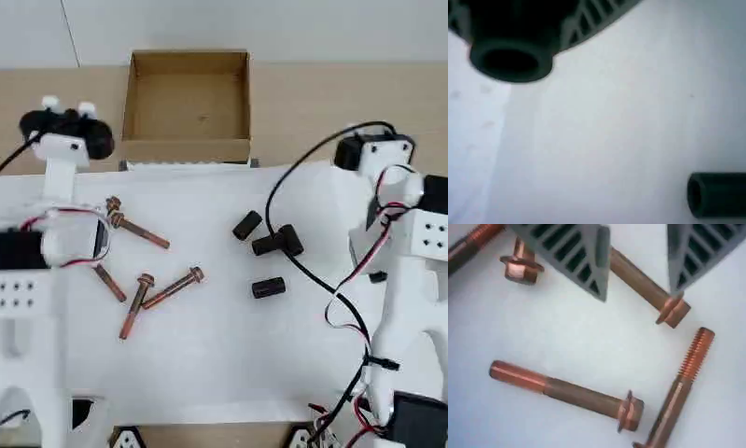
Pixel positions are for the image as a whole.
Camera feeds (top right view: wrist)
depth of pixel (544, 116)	258 millimetres
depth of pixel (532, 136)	257 millimetres
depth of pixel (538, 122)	257 millimetres
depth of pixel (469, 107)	246 millimetres
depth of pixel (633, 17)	273 millimetres
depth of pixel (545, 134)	259 millimetres
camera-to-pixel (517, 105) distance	253 millimetres
